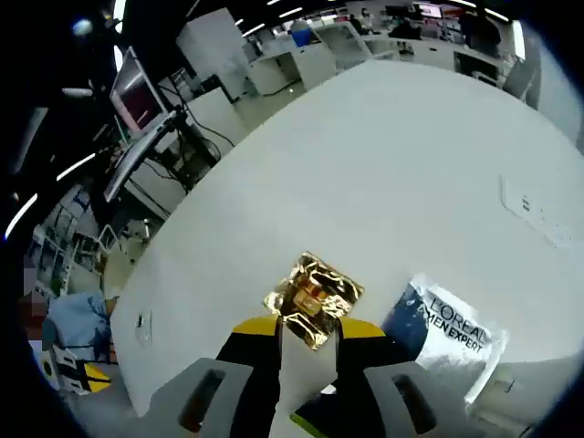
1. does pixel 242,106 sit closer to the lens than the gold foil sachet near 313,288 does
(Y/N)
N
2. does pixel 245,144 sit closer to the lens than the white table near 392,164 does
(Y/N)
N
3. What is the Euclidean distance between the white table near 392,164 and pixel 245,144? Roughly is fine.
28 centimetres
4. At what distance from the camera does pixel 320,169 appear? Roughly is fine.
24 centimetres
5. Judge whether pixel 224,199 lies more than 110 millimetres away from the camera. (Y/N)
Y
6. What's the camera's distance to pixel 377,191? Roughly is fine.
19 centimetres
